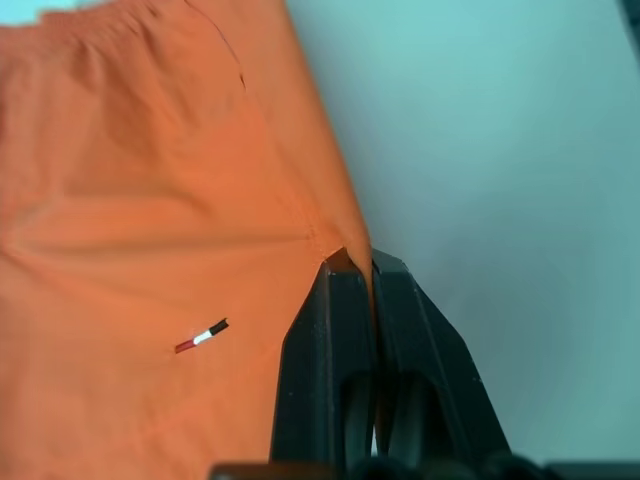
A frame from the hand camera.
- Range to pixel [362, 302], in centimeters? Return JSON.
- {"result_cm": 7.0}
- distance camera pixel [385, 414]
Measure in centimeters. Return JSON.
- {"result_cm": 6.8}
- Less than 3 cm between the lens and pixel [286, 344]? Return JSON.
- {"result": false}
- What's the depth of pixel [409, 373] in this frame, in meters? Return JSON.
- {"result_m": 0.062}
